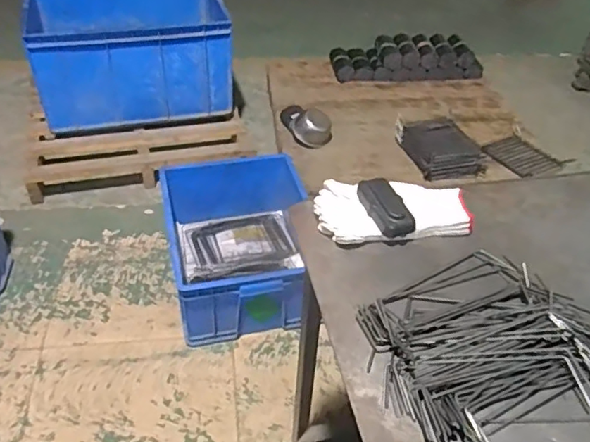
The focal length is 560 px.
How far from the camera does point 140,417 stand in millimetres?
1343

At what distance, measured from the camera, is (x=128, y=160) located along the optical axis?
2.021 meters

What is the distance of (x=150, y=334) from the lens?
153.3 centimetres

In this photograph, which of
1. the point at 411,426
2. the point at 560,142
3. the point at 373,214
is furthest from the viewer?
the point at 560,142

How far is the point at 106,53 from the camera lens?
190.9 centimetres

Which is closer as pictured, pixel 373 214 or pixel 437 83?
pixel 373 214

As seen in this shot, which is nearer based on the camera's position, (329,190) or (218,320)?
(329,190)

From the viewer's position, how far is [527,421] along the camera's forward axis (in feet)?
1.889

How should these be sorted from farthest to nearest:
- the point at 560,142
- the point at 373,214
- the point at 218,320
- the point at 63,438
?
the point at 560,142, the point at 218,320, the point at 63,438, the point at 373,214

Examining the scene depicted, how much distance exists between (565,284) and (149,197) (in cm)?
151.6

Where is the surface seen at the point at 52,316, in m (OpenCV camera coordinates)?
(-0.674, 0.265, 1.566)

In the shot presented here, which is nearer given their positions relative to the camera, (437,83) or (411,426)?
(411,426)

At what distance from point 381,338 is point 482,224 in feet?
0.914

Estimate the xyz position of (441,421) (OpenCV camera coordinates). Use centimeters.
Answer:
(14.8, 20.2, 56.6)

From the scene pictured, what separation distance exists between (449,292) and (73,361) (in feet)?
3.638

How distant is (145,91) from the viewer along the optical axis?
2051 mm

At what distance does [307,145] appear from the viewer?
1.994 meters

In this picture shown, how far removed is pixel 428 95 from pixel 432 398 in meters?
1.933

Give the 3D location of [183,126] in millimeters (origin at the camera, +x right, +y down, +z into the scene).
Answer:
(-423, -359, 2137)

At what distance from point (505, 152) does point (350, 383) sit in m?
1.586

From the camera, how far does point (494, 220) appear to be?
83.1cm

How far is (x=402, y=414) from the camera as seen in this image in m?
0.585

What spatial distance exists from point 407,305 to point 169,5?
6.401 ft
